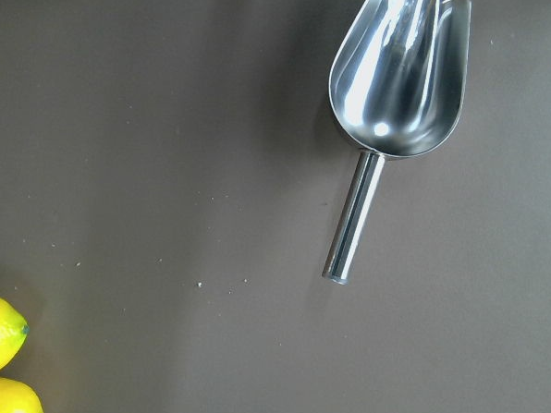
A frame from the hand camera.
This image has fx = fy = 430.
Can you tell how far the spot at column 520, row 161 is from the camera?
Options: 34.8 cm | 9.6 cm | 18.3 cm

34.8 cm

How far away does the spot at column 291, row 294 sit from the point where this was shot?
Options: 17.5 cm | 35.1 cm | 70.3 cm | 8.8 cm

35.1 cm

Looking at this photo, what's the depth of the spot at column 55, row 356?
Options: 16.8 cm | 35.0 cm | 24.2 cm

35.0 cm

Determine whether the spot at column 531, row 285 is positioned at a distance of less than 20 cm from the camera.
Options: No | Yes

No

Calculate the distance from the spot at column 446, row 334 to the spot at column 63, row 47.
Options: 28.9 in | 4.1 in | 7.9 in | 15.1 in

15.1 in

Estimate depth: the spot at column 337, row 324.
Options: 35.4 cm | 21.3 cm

35.4 cm

